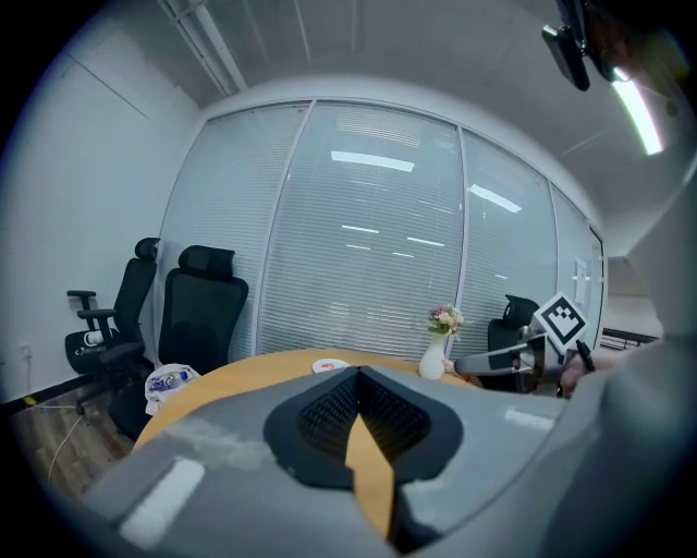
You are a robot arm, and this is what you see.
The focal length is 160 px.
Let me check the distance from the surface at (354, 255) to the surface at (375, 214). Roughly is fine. About 25 centimetres, straight-line.
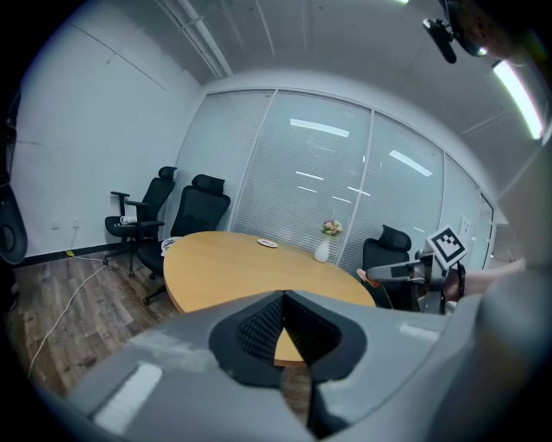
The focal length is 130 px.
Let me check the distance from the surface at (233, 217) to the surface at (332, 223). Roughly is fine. About 92 centimetres, straight-line.
